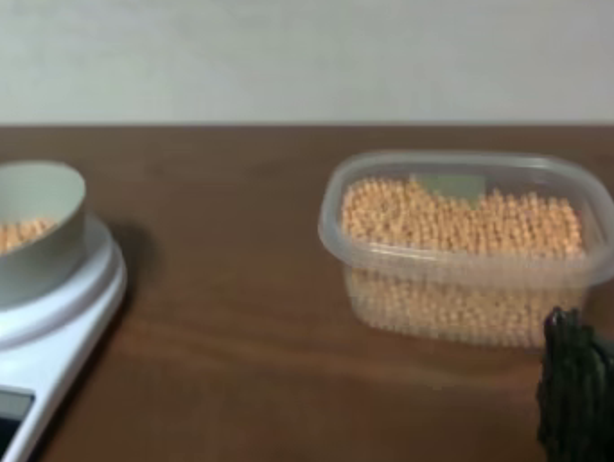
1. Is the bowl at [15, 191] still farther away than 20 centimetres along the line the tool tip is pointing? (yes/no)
yes
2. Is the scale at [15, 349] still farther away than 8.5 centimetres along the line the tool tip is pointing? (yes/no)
yes
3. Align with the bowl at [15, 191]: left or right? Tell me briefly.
I'd say left.
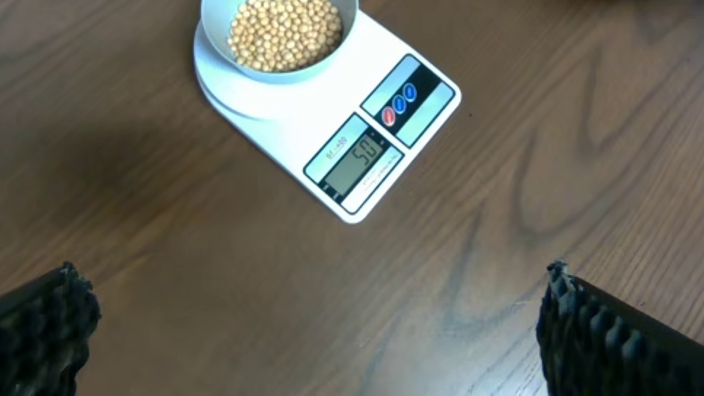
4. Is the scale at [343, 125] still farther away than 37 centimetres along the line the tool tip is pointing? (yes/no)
no
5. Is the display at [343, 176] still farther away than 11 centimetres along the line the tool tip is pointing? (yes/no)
yes
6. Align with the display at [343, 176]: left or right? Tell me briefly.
I'd say right.
